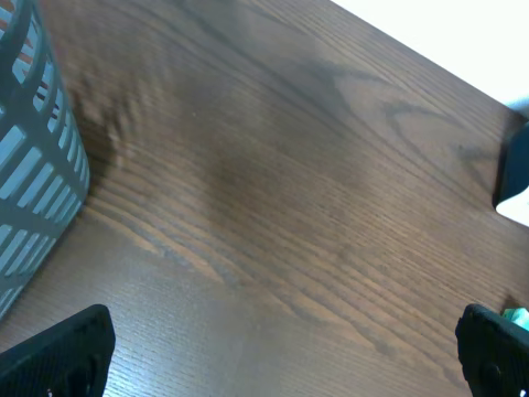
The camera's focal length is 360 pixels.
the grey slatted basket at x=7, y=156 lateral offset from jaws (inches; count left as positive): 5.6
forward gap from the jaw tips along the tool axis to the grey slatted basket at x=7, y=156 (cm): 10.4
